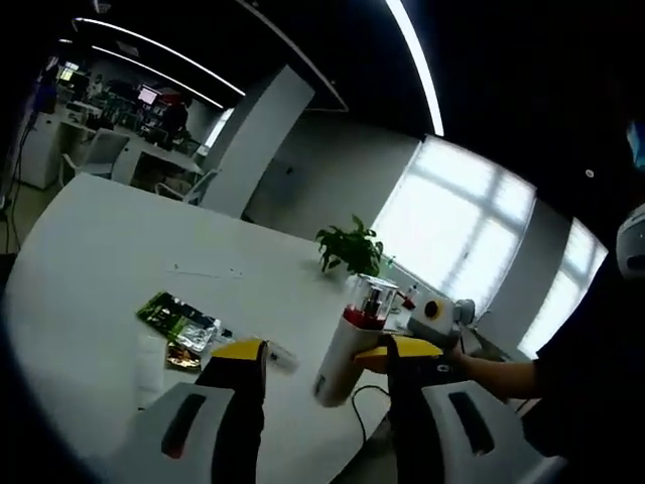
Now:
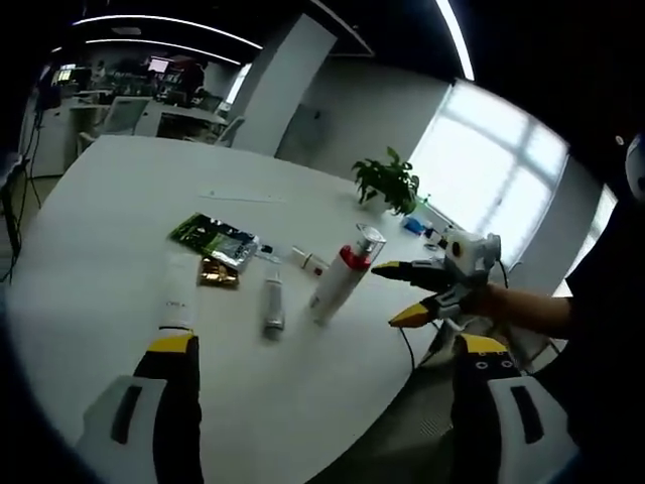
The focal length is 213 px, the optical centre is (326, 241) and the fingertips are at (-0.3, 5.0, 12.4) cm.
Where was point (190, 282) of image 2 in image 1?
[158, 366]
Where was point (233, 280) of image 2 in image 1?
[196, 366]
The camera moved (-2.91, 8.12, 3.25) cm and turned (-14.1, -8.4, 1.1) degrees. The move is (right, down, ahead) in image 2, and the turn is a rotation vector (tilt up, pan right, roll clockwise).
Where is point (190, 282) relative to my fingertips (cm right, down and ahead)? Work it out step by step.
In image 1: (158, 366)
Lens distortion: too large to triangulate
Depth ≈ 25.5 cm
Right of the camera ≈ -19.5 cm
Down from the camera ≈ 5.8 cm
From the fingertips = (right, down, depth) - fingertips = (-19.5, 5.8, 25.5) - (-0.3, 5.0, 12.4) = (-19.2, 0.8, 13.1) cm
Would the fingertips close on that exact spot? no
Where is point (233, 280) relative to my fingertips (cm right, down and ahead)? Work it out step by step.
In image 1: (196, 366)
Lens distortion: too large to triangulate
Depth ≈ 30.5 cm
Right of the camera ≈ -14.5 cm
Down from the camera ≈ 6.1 cm
From the fingertips = (right, down, depth) - fingertips = (-14.5, 6.1, 30.5) - (-0.3, 5.0, 12.4) = (-14.2, 1.1, 18.1) cm
Would the fingertips close on that exact spot? no
